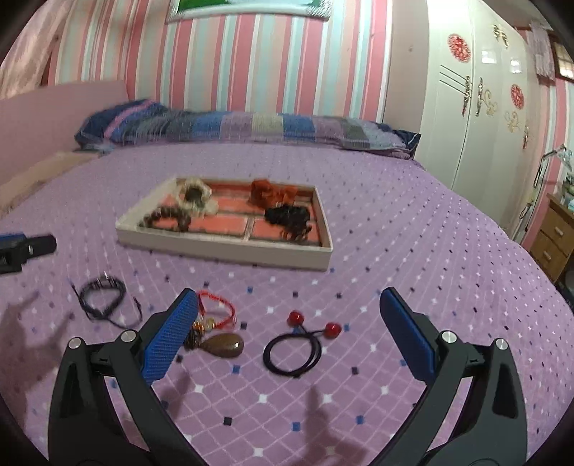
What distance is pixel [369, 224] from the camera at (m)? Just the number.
0.420
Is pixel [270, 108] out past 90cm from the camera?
yes
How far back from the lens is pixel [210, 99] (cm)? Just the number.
149.3
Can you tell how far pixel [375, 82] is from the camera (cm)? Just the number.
141.5
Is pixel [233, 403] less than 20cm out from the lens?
yes
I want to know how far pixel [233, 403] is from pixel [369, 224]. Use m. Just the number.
0.385
